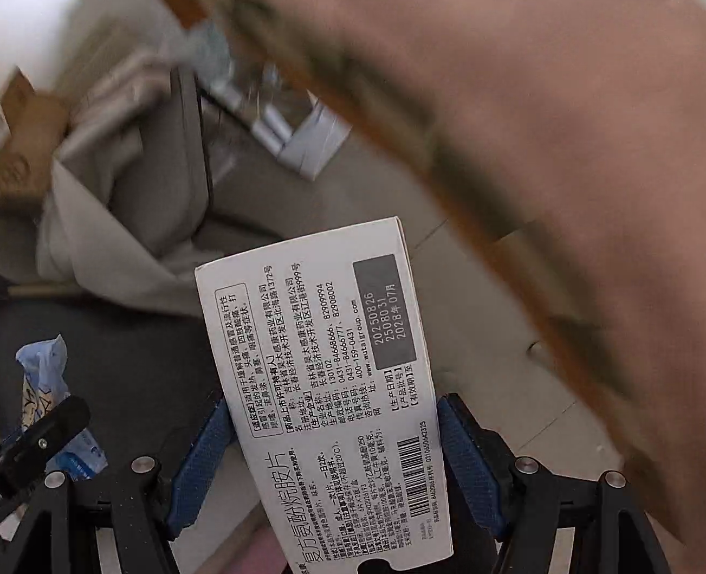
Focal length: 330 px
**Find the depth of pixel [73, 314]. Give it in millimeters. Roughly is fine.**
429mm

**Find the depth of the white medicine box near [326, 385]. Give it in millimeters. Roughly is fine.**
108mm

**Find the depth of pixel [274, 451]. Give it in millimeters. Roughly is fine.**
106mm

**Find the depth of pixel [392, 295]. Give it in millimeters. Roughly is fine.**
110mm

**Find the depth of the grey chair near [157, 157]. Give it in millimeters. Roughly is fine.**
458mm

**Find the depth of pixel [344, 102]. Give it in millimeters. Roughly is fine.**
284mm

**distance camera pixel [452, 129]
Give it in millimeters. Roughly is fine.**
152mm

